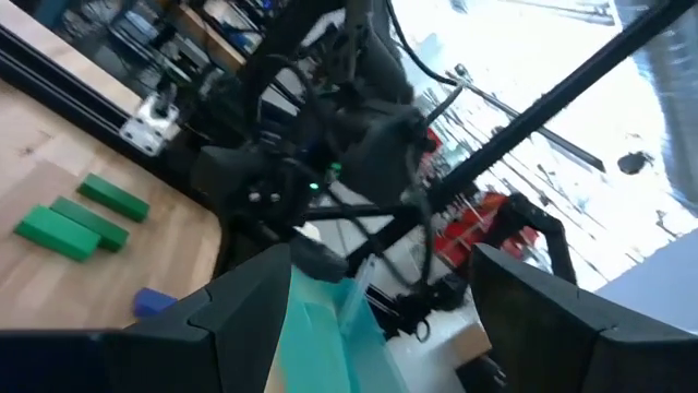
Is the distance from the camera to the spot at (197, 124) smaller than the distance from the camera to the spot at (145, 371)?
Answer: no
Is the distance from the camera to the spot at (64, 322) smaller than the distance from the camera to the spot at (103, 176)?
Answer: yes
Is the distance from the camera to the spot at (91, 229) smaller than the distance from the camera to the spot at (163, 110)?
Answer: yes
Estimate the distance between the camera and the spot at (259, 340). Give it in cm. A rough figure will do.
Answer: 8
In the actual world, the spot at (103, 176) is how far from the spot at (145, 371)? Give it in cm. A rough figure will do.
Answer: 49
